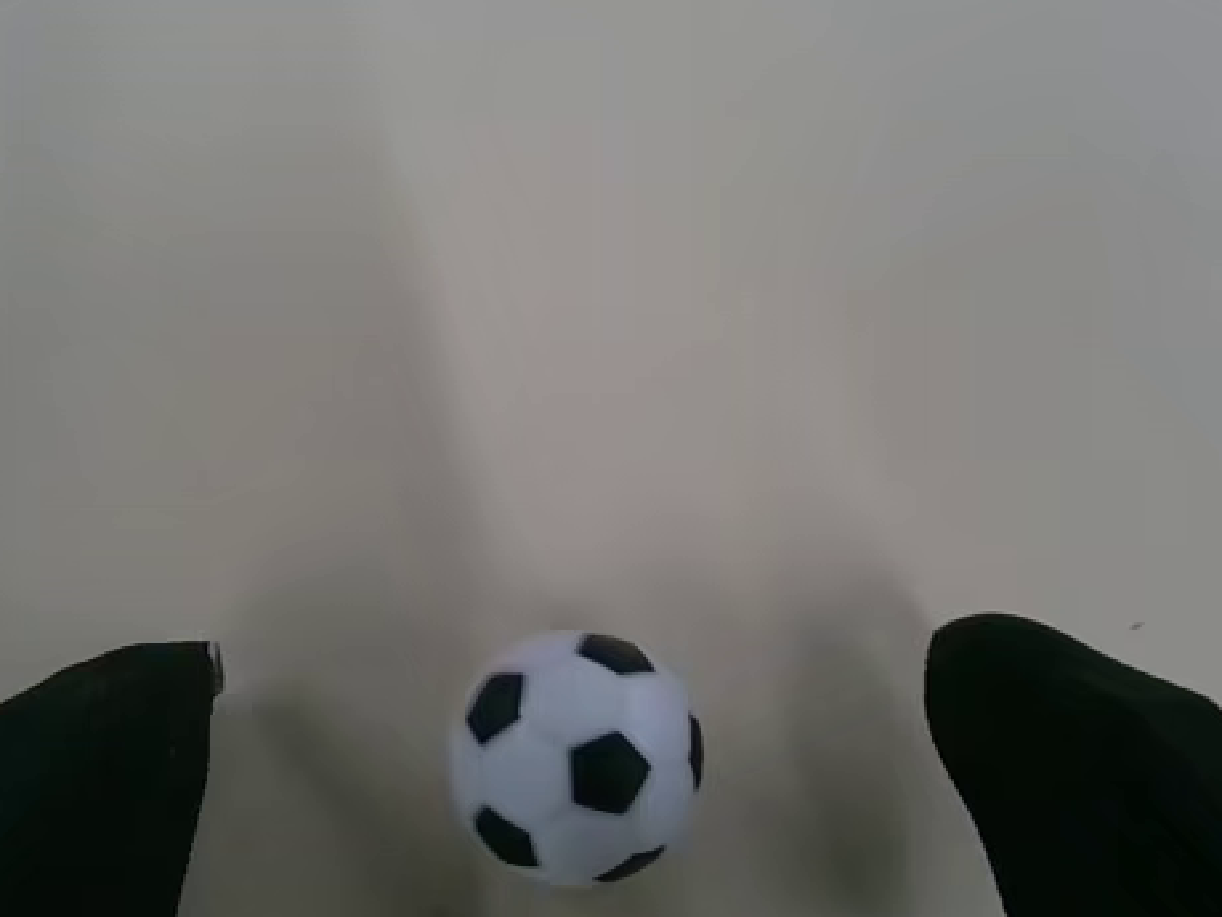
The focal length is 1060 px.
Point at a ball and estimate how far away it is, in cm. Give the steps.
Location: (577, 740)
Edges: (576, 633), (576, 886)
Apparent span = 886 − 633 = 253 px
Actual span ≈ 2.4 cm
Depth = focal length × actual span / apparent span = 1060 × 2.4 / 253 = 10.1 cm
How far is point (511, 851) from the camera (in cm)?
9.6
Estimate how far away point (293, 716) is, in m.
0.108
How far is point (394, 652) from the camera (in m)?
0.112
